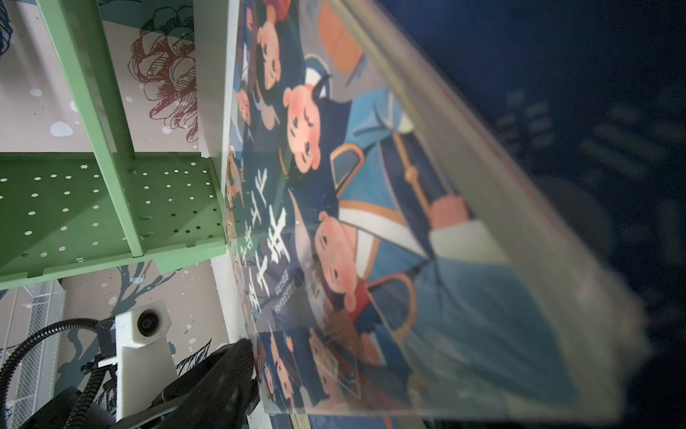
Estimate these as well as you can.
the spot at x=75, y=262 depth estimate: 29 cm
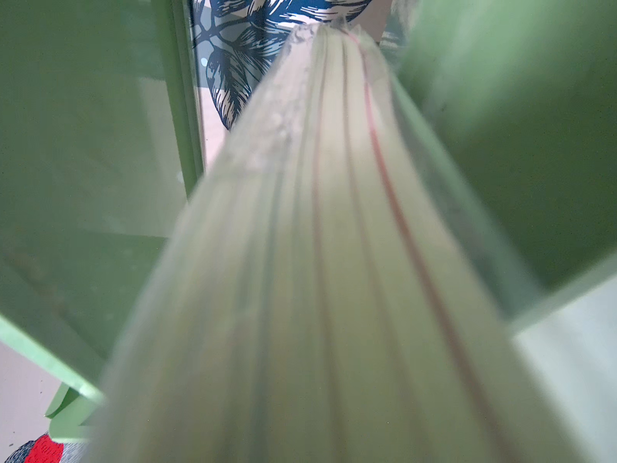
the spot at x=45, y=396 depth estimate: 55 cm
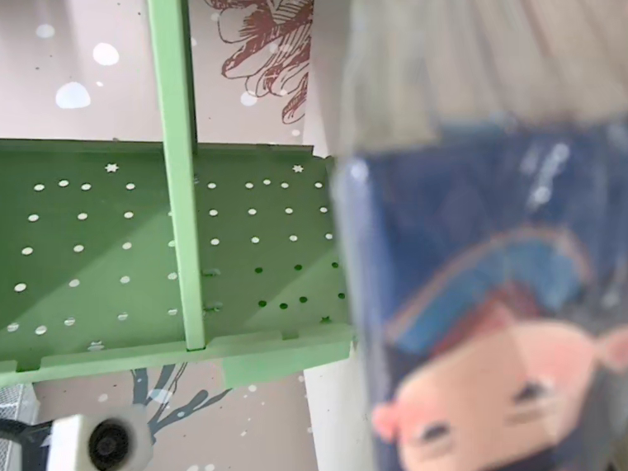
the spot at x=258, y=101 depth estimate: 70 cm
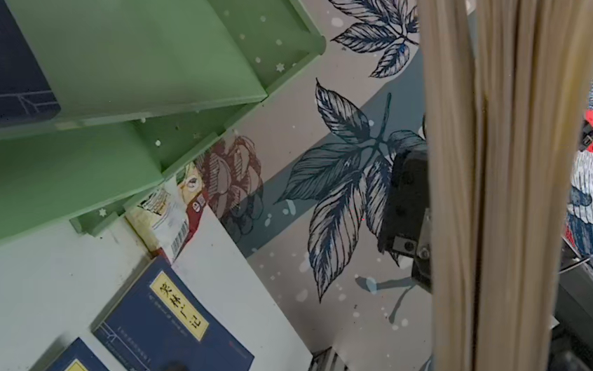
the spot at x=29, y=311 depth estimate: 52 cm
